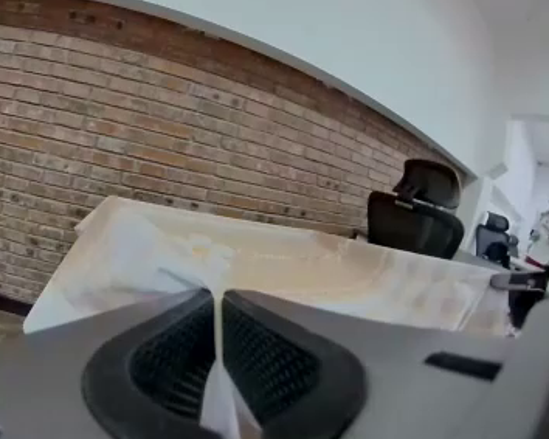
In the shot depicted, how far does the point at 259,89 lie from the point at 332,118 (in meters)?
0.347

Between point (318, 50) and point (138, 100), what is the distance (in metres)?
0.677

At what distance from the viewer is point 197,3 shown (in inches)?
20.21

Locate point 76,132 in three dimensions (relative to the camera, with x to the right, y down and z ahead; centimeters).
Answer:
(-61.1, -25.6, 53.1)

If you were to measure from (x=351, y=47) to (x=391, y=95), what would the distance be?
307mm

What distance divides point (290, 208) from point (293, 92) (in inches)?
18.32

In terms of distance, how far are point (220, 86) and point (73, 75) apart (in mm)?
492

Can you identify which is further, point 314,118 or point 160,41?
point 314,118

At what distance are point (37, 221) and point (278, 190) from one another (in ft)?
3.012

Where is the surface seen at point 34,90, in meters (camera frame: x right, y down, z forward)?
(-0.727, -0.377, 0.411)

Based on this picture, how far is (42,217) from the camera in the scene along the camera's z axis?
0.572m

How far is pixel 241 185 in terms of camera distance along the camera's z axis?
857 mm

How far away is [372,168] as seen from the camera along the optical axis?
1.136 m

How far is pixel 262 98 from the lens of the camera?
30.21 inches

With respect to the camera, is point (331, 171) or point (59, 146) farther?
point (331, 171)

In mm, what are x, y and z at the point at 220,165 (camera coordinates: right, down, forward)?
(-185, -190, 794)

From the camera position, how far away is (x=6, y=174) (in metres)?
0.458

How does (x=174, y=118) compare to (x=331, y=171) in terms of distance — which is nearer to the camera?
(x=174, y=118)

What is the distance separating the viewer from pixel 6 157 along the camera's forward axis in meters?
0.439

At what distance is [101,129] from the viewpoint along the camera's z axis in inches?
22.27

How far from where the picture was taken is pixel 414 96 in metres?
1.053
